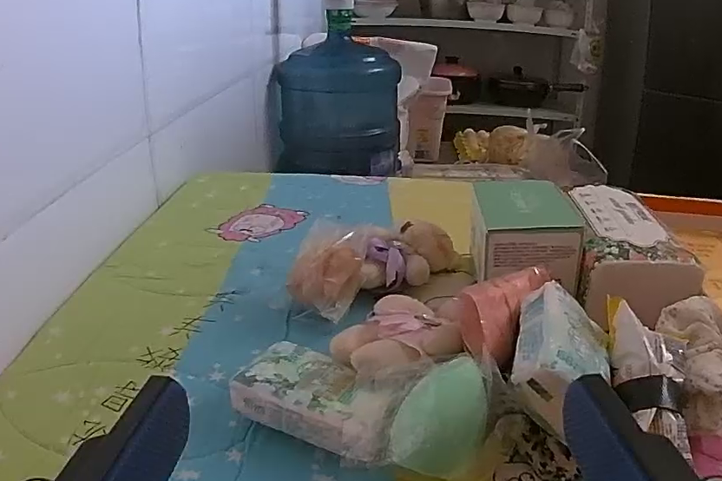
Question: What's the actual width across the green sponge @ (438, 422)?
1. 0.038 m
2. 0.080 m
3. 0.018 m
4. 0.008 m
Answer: 1.

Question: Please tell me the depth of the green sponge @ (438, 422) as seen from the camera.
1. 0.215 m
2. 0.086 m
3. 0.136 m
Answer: 1.

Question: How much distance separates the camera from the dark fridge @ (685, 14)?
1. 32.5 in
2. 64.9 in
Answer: 2.

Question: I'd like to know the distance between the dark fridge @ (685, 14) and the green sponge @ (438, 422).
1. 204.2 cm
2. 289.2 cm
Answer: 1.

